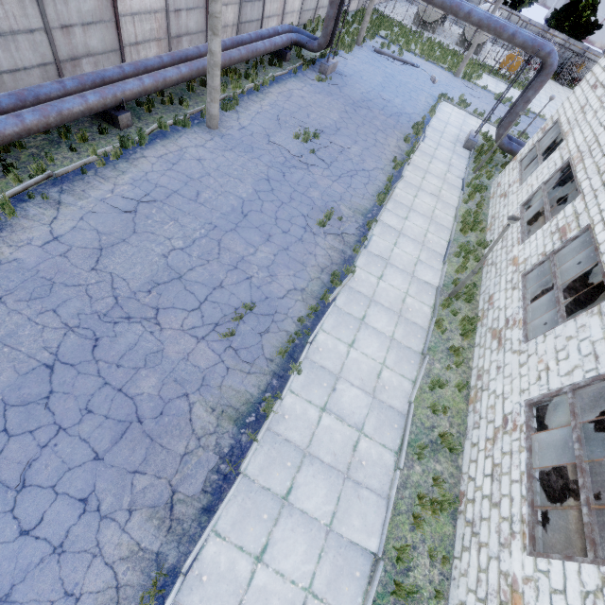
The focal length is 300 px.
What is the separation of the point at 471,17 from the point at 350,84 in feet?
23.2

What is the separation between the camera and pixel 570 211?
28.6 ft

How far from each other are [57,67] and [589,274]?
22517 mm

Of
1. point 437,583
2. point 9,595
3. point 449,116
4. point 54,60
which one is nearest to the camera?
point 9,595

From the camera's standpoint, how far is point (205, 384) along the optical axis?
6.82 m

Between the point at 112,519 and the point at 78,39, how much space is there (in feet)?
50.2

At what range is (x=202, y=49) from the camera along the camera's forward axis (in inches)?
544

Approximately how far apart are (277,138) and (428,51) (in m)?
27.0

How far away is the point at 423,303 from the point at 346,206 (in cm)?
489

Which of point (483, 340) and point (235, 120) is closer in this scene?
point (483, 340)

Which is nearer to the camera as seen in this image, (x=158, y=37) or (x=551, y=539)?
(x=551, y=539)

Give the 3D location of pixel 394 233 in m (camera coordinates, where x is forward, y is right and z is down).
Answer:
(11.91, 3.63, -2.74)

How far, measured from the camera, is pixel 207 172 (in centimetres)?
1096

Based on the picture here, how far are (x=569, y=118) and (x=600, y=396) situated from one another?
1067 centimetres

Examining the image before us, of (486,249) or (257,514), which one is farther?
(486,249)

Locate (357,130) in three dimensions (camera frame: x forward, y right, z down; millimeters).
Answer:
(16172, 2956, -9172)

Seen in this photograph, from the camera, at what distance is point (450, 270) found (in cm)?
1151

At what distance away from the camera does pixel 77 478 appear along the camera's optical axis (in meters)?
5.34

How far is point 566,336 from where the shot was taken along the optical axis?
6488 mm

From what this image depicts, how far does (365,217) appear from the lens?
12.0 metres

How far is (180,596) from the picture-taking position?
487cm

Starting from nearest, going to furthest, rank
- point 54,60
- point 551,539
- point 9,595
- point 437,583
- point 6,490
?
point 9,595 → point 6,490 → point 437,583 → point 551,539 → point 54,60

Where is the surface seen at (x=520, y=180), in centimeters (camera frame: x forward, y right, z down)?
(1348, 971, -545)
